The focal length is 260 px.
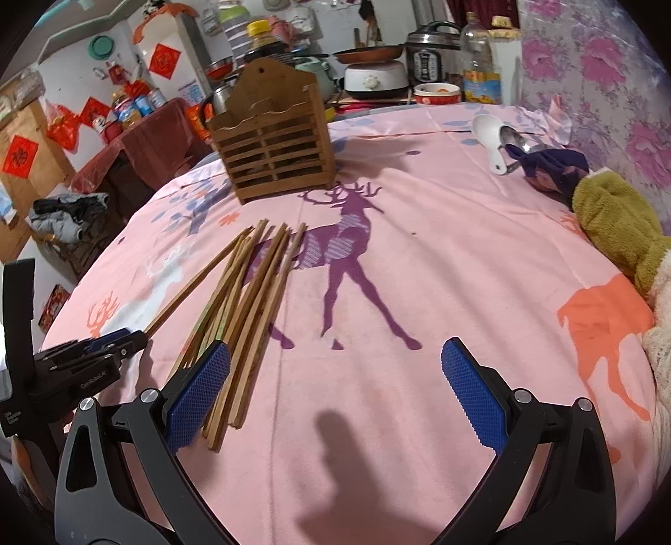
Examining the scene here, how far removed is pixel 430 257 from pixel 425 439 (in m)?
0.135

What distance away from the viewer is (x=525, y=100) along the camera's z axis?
1.373 ft

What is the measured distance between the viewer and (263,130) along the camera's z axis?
28.0 cm

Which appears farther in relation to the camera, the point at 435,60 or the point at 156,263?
the point at 435,60

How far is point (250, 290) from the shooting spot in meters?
0.208

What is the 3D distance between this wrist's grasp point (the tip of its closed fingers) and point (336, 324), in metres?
0.046

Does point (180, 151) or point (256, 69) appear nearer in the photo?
point (256, 69)

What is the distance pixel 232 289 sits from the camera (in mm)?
223

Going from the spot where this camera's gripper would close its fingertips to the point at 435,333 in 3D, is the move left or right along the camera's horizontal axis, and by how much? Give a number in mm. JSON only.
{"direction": "right", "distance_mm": 62}

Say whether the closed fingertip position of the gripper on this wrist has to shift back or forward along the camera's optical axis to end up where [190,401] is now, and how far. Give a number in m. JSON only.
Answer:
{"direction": "back", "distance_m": 0.061}

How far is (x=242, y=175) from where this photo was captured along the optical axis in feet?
1.080

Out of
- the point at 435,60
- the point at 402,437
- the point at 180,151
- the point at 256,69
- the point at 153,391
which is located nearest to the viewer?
the point at 153,391

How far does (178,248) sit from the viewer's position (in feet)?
1.001

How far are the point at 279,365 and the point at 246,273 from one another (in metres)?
0.109

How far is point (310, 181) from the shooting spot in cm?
32.4

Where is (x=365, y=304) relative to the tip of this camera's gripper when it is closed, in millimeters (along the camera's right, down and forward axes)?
(20, -11, 52)

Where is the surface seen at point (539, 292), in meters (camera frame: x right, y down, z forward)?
(0.148, 0.018, 0.144)

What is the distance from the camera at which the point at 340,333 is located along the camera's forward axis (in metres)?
0.170

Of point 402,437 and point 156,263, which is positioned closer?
point 402,437

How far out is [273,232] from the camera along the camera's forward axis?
0.276 metres

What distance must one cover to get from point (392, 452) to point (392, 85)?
0.915 m

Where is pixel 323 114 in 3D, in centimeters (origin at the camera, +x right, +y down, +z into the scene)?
(-1.6, -20.8, 30.7)

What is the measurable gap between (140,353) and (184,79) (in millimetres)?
2609

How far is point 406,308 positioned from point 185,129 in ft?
7.513

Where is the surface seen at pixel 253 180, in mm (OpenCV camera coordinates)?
(-117, -124, 338)

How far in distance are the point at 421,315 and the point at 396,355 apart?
3.3cm

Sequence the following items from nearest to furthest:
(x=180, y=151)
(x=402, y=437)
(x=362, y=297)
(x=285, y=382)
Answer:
(x=402, y=437)
(x=285, y=382)
(x=362, y=297)
(x=180, y=151)
